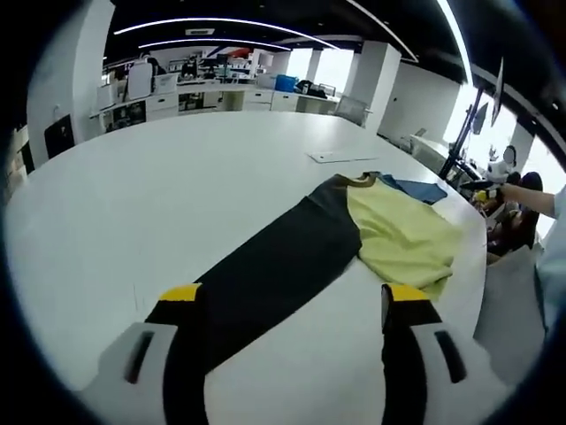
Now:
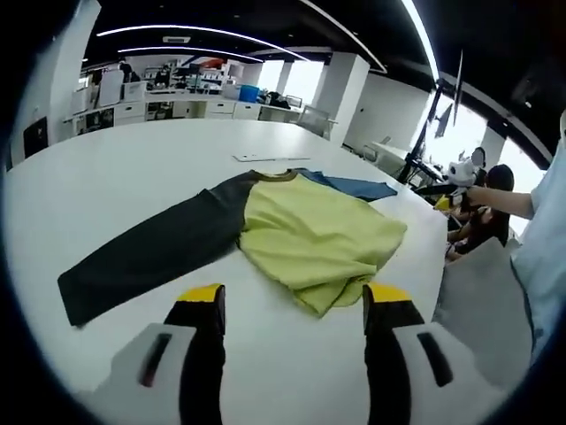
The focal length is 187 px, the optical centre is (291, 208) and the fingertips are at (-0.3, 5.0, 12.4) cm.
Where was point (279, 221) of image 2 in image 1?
[378, 228]
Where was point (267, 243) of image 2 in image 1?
[379, 252]
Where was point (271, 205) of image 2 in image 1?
[368, 212]
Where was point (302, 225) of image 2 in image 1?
[396, 231]
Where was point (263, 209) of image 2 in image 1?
[364, 216]
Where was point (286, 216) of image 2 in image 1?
[382, 223]
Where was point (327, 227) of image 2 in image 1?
[415, 233]
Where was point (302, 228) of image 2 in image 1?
[397, 235]
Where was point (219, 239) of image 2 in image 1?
[349, 251]
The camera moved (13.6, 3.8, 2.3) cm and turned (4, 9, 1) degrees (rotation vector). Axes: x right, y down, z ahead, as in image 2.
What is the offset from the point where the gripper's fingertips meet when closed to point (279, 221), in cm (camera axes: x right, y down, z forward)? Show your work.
Same point in image 1: (378, 228)
Lens distortion: too large to triangulate
Depth ≈ 30.7 cm
Right of the camera = (x - centre x) * depth / focal length = (279 - 291) * 30.7 / 187 = -2.0 cm
Down from the camera = (y - centre y) * depth / focal length = (221 - 208) * 30.7 / 187 = 2.1 cm
From the fingertips = (right, down, depth) - fingertips = (-2.0, 2.1, 30.7) - (-0.3, 5.0, 12.4) = (-1.7, -2.9, 18.3) cm
If I closed now, would that point be between the fingertips? no
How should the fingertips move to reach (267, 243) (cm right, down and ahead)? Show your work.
Same point in image 1: (379, 252)
Lens distortion: too large to triangulate
Depth ≈ 26.5 cm
Right of the camera ≈ -3.5 cm
Down from the camera ≈ 5.1 cm
From the fingertips = (right, down, depth) - fingertips = (-3.5, 5.1, 26.5) - (-0.3, 5.0, 12.4) = (-3.2, 0.1, 14.1) cm
If I closed now, would that point be between the fingertips? no
